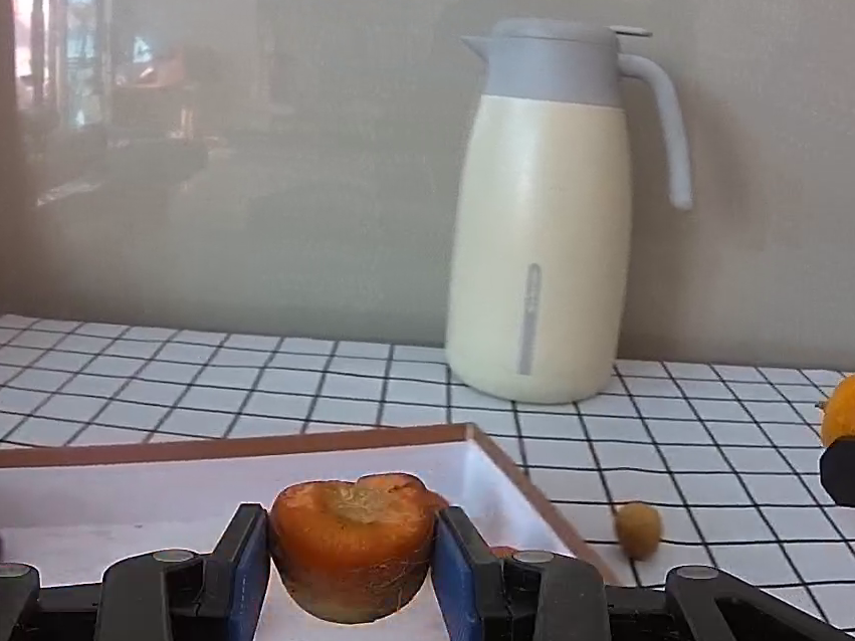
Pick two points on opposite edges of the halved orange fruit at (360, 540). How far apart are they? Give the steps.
Physical size ~ 2.9 cm
Endpoints: (356, 482), (368, 622)
Size in the image = sqrt((368 - 356)**2 + (622 - 482)**2) = 141 px
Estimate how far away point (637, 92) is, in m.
0.58
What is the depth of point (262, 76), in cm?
63.4
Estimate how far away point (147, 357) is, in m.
0.60
